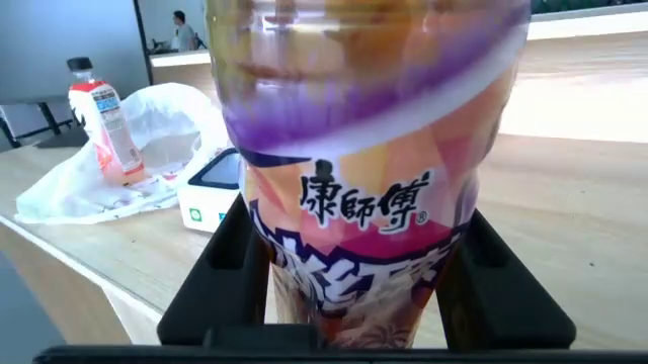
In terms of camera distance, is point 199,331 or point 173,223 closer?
point 199,331

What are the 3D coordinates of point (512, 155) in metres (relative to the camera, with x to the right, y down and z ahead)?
(0.266, -0.033, 0.464)

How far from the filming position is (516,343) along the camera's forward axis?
0.210 ft

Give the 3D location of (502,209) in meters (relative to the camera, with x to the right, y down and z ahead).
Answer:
(0.196, 0.034, 0.362)

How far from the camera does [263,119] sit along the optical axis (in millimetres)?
63

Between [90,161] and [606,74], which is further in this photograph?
[90,161]

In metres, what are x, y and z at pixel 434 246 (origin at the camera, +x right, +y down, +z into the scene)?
(0.026, 0.016, 0.077)

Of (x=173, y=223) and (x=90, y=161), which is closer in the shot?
(x=173, y=223)

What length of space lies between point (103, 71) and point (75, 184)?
49.1 centimetres

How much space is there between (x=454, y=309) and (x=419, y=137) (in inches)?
2.00

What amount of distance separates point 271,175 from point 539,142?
0.53 metres

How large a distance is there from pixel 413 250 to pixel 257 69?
51 millimetres

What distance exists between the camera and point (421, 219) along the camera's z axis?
2.80 inches

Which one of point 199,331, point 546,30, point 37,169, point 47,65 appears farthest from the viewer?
point 47,65

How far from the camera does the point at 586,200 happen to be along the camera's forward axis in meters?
0.35

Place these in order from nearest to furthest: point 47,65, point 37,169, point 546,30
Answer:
1. point 546,30
2. point 37,169
3. point 47,65

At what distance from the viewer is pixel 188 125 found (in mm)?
668

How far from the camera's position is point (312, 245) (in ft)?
0.24

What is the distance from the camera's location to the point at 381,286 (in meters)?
0.08

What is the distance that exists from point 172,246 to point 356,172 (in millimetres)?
391

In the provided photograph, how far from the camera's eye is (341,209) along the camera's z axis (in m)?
0.07

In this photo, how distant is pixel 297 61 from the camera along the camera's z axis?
0.180ft

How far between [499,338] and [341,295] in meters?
0.04
